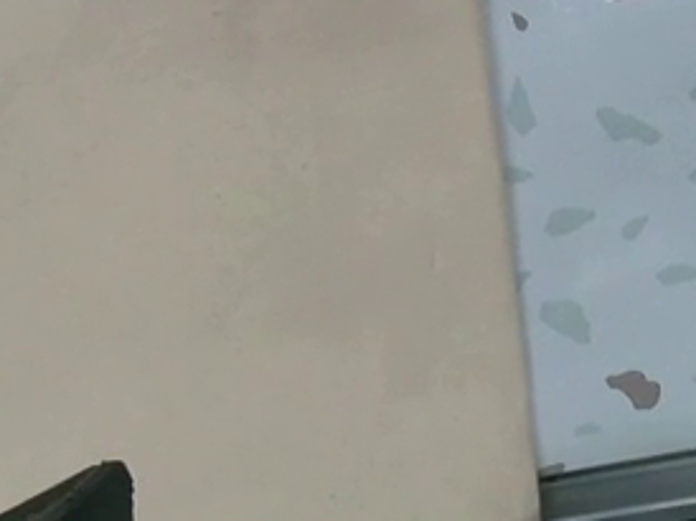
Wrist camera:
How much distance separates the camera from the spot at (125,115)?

0.275 meters

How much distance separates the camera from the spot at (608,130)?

0.267 meters

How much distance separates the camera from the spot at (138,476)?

0.340 meters

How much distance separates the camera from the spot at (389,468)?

0.330 meters

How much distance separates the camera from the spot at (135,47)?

0.266 meters

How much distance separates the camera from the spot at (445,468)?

0.328 meters

